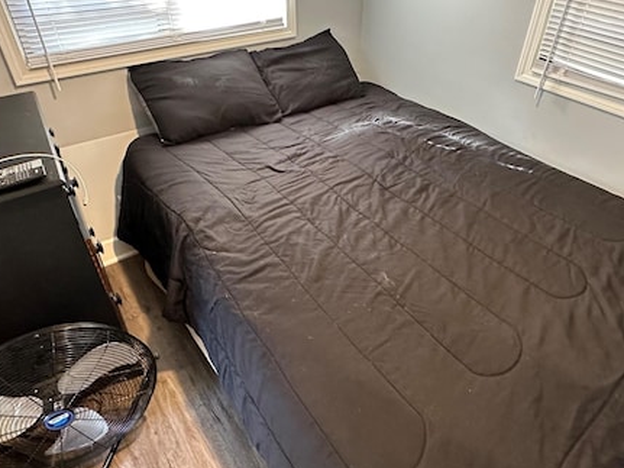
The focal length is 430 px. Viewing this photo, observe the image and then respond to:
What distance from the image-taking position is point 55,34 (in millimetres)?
1790

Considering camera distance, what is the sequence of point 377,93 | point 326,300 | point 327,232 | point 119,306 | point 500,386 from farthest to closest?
1. point 377,93
2. point 119,306
3. point 327,232
4. point 326,300
5. point 500,386

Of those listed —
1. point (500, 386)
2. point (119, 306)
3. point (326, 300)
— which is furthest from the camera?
point (119, 306)

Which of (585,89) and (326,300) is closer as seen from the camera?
(326,300)

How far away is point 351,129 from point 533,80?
2.78 feet

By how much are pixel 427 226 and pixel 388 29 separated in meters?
1.52

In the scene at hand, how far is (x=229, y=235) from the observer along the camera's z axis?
1.44m

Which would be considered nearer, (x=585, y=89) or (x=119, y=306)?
(x=585, y=89)

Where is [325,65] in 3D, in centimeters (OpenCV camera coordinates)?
(7, -92, 229)

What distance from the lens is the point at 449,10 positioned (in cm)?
207

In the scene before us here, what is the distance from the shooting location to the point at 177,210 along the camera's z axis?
5.08 ft

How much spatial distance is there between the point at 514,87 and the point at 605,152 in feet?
1.60

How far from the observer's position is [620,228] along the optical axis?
144 centimetres

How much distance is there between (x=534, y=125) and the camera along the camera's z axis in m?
1.93

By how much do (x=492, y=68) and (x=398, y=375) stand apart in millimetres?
1618

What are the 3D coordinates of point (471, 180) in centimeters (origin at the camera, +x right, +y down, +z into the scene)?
(63, -22, 168)

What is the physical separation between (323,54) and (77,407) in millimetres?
1943

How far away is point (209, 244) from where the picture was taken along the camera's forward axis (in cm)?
141

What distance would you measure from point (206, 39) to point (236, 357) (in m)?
1.67

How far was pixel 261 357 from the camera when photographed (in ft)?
3.69

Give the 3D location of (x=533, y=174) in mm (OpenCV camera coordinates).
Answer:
(899, -243, 1704)

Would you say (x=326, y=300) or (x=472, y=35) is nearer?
(x=326, y=300)

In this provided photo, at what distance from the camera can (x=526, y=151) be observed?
6.63ft
